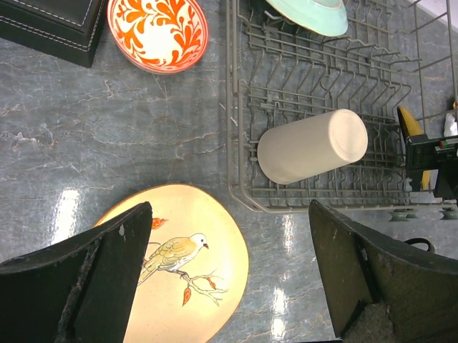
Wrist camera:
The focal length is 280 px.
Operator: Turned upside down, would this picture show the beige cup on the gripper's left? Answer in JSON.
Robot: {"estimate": "yes"}
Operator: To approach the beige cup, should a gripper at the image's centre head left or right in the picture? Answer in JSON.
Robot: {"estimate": "right"}
